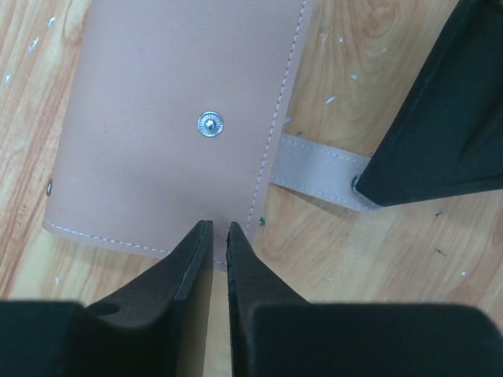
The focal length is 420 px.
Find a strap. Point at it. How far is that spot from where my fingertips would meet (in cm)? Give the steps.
Where the fingertips would meet: pixel (217, 231), depth ~ 14.9 cm
Strap: pixel (316, 169), depth ~ 18.0 cm
Forward = object depth - fingertip depth = 18.0 - 14.9 = 3.1 cm
Right of the fingertips ~ 4.1 cm
Down from the fingertips ~ -2.2 cm
Straight-line distance = sqrt(forward**2 + right**2 + down**2) = sqrt(3.1**2 + 4.1**2 + (-2.2)**2) = 5.6 cm
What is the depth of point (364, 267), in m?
0.194
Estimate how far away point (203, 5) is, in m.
0.139
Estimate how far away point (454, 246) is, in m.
0.198
